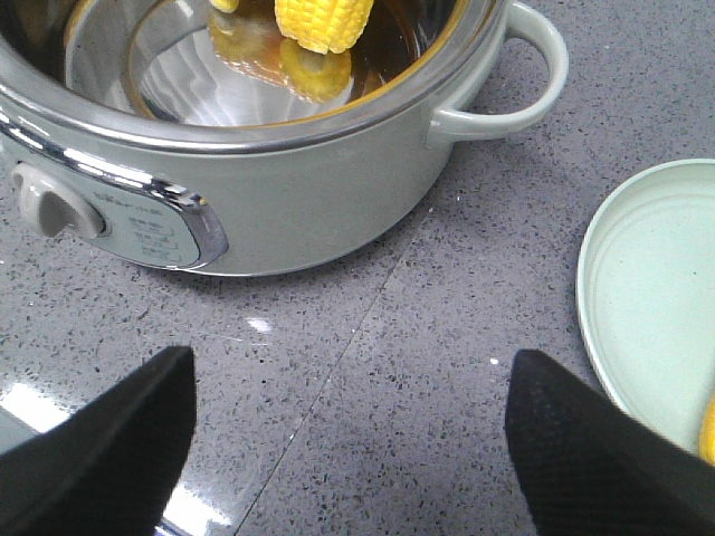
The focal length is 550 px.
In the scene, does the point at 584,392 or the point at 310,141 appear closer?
the point at 584,392

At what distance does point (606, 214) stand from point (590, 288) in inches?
1.75

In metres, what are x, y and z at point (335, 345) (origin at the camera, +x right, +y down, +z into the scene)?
(-0.012, 0.052, 0.303)

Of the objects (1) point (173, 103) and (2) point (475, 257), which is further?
(2) point (475, 257)

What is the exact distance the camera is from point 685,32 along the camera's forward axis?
0.43m

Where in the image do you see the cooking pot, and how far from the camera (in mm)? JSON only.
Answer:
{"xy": [292, 201], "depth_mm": 221}

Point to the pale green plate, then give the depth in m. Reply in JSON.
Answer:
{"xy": [648, 290], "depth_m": 0.326}

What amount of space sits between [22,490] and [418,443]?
243mm

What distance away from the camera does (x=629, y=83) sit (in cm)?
40.2

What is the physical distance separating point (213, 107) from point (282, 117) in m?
0.04

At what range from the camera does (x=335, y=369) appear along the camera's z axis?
298mm

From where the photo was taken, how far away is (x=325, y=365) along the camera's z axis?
11.74 inches

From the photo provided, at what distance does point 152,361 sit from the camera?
10.5 centimetres

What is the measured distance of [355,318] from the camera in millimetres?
310

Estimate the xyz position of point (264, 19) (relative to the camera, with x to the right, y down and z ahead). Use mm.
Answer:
(-50, -124, 299)

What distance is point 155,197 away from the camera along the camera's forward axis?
7.98 inches

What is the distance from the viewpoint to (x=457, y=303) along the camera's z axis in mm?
320

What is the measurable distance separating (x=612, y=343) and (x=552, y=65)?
0.16m

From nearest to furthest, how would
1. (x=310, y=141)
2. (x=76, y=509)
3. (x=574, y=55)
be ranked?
(x=76, y=509), (x=310, y=141), (x=574, y=55)
